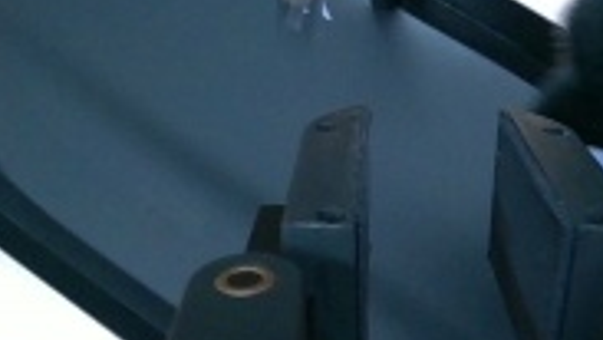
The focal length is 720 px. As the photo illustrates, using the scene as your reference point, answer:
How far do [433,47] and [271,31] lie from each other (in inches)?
2.31

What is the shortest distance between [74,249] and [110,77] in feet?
0.206

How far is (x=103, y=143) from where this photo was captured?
0.868 ft

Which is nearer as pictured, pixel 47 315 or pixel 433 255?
pixel 433 255

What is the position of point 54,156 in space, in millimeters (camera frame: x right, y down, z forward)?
(-88, -5, 267)

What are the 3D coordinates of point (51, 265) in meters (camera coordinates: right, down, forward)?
(-0.087, 0.033, 0.261)

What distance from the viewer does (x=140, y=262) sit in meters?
0.256

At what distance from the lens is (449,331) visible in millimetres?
234

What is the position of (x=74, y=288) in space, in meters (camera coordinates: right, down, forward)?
(-0.078, 0.041, 0.259)

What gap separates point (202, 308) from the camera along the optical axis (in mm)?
71

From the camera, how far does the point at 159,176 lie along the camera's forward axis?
25.9 cm

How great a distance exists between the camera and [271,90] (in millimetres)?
257

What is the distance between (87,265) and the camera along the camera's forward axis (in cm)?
25.9

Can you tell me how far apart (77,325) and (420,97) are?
0.468ft

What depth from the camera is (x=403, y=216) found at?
0.795 ft

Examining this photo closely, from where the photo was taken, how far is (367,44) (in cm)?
25.4

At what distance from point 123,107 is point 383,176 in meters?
0.098

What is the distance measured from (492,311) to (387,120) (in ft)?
0.242

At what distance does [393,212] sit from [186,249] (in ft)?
0.239
